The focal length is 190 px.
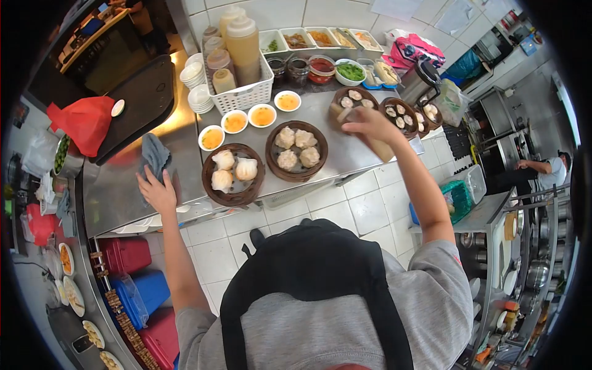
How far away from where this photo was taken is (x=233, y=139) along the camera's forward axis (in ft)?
1.582

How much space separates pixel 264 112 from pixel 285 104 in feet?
0.217

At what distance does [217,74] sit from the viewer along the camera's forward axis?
338mm

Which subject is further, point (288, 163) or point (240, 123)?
point (240, 123)

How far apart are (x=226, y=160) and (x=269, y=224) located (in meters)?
0.926

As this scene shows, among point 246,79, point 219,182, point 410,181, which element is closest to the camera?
point 410,181

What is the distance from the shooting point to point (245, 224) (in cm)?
124.4

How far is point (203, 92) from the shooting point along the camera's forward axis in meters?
0.435

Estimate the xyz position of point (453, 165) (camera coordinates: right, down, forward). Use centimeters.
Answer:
(174.0, -30.0, 154.3)

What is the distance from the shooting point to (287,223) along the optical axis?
1291 mm

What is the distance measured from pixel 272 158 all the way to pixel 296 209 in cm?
90.1

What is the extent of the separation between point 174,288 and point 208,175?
0.266 metres

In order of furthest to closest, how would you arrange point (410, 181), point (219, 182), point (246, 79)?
point (246, 79) → point (219, 182) → point (410, 181)

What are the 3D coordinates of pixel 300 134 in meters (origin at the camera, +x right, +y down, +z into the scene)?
(0.010, -0.133, 0.423)

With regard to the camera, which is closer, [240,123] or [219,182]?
[219,182]

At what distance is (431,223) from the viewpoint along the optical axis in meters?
0.310

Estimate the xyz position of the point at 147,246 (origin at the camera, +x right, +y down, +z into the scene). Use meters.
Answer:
(-1.168, 0.422, 1.099)

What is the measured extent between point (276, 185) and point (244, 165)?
88.4cm

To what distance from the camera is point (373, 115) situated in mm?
329

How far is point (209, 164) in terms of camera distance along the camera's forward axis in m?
0.408

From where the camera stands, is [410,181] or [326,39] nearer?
[410,181]

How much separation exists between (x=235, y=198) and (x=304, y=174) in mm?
170

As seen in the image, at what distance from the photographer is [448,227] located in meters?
0.285
